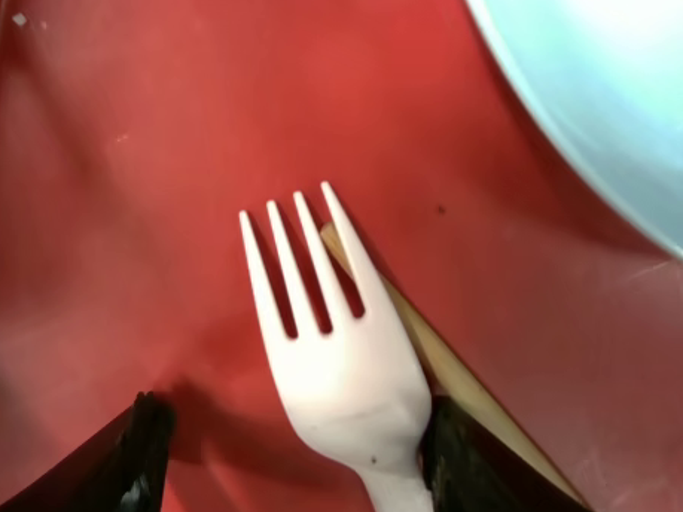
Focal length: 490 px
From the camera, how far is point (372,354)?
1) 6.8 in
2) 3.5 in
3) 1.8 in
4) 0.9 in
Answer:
2
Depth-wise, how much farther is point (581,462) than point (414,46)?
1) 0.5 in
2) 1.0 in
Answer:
2
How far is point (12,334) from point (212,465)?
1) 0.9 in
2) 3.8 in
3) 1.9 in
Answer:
3
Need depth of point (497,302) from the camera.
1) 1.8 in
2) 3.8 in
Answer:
2
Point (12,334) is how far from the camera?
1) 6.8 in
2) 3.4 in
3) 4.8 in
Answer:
2
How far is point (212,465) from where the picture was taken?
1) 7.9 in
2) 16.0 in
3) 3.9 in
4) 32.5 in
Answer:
3
